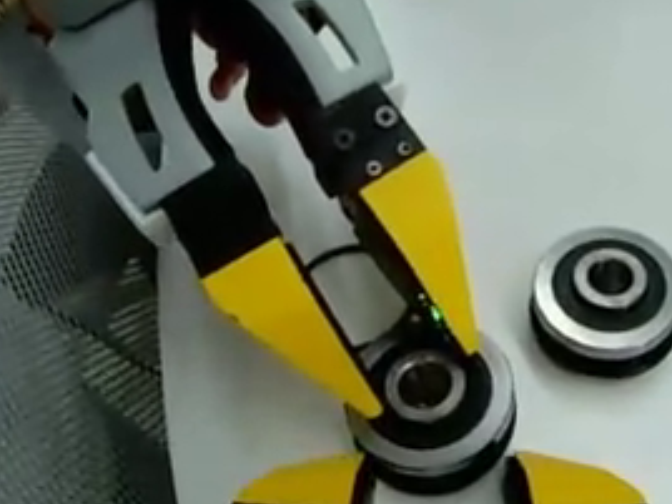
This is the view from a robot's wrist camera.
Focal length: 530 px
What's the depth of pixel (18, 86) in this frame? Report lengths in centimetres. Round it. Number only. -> 24
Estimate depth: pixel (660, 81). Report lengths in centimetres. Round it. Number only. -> 20
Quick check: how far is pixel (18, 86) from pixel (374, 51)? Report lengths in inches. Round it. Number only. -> 9
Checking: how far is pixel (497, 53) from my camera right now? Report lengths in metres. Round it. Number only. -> 0.25
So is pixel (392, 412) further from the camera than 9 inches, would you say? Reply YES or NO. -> NO
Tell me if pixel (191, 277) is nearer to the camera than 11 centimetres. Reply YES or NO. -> NO
